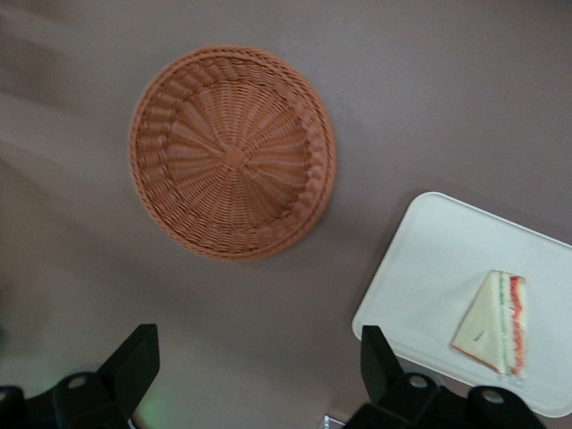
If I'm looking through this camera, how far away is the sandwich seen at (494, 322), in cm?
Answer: Approximately 53.7 cm.
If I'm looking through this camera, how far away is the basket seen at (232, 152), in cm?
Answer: Approximately 51.2 cm.
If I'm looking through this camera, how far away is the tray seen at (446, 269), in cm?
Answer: Approximately 52.7 cm.
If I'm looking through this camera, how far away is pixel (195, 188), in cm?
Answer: Approximately 53.3 cm.
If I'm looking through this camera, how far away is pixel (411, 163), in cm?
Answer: Approximately 49.9 cm.
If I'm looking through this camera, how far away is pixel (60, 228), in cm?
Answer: Approximately 59.5 cm.
